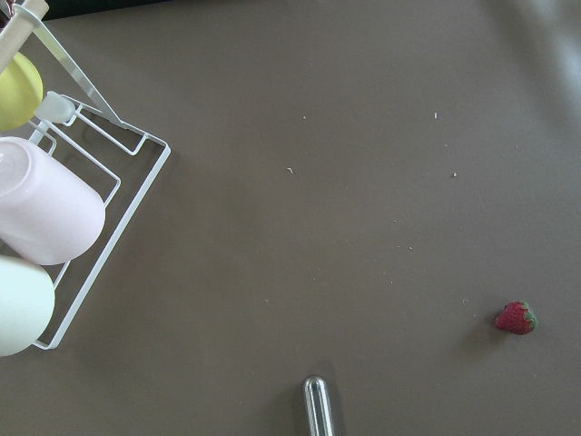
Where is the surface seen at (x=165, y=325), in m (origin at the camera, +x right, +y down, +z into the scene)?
(-0.121, 0.102, 0.408)

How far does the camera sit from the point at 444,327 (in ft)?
1.37

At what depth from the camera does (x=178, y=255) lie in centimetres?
42.5

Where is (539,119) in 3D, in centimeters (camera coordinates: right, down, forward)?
(28.2, -11.5, 47.7)

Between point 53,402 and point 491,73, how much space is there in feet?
1.88

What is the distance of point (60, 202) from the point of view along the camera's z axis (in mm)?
298

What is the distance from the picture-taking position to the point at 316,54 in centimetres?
48.5

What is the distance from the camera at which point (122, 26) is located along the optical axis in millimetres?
484

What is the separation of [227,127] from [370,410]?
32.1 cm

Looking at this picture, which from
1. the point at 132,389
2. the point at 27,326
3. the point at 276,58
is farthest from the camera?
the point at 276,58

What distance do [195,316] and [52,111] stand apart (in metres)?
0.22

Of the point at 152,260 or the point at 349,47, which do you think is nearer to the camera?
the point at 152,260

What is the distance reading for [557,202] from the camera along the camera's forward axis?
455mm

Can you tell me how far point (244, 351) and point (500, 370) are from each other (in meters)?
0.25

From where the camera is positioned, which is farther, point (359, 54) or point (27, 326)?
point (359, 54)

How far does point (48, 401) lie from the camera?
0.39 metres

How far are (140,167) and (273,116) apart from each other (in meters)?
0.15

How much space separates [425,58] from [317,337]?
1.109 ft

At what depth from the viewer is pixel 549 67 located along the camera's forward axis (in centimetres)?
49.4

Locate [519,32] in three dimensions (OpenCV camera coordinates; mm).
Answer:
(274, -226, 504)

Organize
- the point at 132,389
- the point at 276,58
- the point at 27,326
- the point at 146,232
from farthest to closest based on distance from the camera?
1. the point at 276,58
2. the point at 146,232
3. the point at 132,389
4. the point at 27,326

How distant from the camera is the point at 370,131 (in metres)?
0.47

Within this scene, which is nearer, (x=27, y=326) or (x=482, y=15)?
(x=27, y=326)
